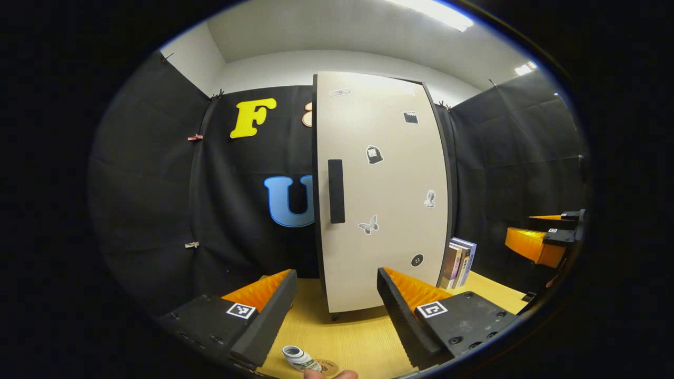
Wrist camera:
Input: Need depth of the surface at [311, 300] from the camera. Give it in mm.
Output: roughly 604 mm
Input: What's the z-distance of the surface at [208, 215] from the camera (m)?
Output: roughly 0.774 m
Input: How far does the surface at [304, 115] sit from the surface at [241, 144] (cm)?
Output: roughly 42.4 cm
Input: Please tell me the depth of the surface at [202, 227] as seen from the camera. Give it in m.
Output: roughly 0.752 m
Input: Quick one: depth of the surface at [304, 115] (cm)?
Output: roughly 91.6 cm
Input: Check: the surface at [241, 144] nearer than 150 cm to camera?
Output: yep
